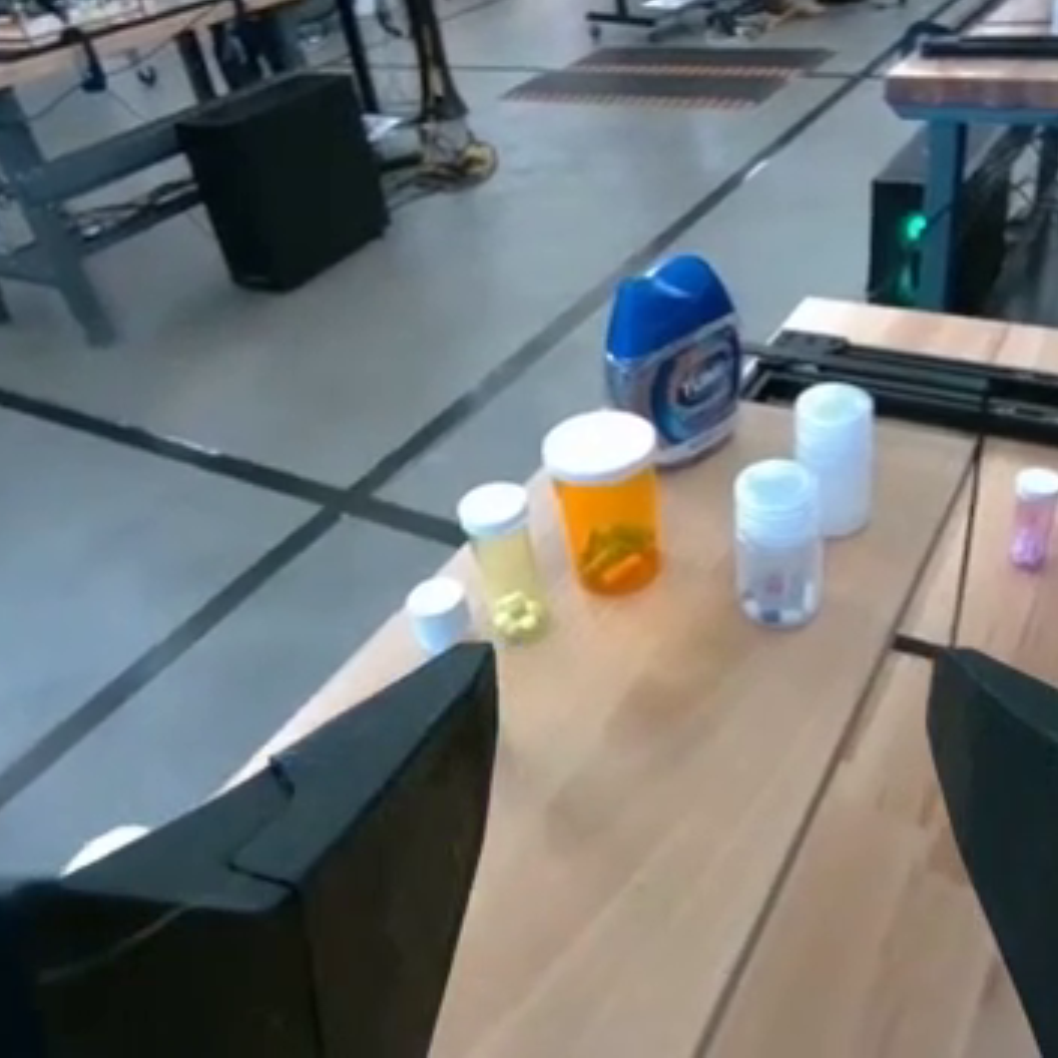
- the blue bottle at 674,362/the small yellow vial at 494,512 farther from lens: blue bottle
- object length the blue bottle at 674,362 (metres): 0.098
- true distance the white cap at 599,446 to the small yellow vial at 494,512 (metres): 0.051
